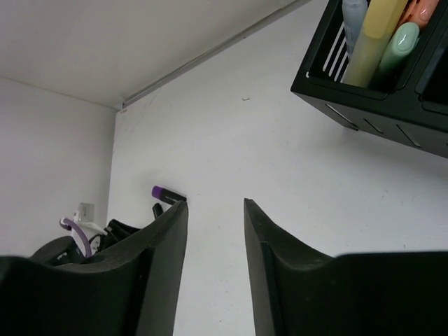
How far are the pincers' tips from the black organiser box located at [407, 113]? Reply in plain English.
About 14.0 centimetres straight-line.
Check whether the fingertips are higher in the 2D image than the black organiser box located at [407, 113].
No.
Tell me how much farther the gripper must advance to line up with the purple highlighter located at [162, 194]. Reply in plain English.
Estimated 24.9 centimetres.
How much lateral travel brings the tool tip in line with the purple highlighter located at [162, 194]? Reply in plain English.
Something like 12.3 centimetres to the left.
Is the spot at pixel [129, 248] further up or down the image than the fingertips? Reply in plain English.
In the image, the spot at pixel [129, 248] appears further down.
